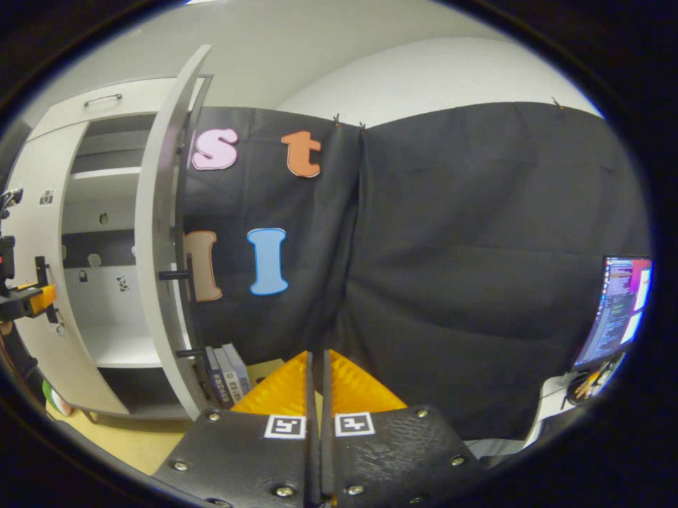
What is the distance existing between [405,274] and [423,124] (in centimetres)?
63.1

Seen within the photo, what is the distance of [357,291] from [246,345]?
52.0cm

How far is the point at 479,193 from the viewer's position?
0.55m

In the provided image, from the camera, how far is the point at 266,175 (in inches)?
29.67

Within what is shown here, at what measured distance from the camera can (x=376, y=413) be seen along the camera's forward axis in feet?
0.22

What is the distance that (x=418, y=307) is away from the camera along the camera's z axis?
68.4cm

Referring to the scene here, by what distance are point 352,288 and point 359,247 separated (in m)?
0.19

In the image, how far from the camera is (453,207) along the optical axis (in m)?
0.62

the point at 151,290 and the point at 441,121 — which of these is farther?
the point at 441,121

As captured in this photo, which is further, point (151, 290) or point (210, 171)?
point (210, 171)

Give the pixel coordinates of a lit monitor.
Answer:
(620, 310)

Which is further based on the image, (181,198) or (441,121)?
(441,121)

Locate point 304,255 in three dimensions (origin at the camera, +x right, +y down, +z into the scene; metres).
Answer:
(-0.130, 0.004, 0.855)

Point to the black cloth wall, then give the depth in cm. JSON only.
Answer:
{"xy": [482, 268], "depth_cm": 54.6}

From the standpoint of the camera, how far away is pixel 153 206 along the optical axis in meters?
0.14

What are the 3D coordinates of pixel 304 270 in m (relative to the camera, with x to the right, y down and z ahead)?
(-0.131, 0.072, 0.859)

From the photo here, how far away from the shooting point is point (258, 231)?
765 millimetres

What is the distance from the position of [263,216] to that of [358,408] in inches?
30.96

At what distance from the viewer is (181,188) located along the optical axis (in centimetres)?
28.9
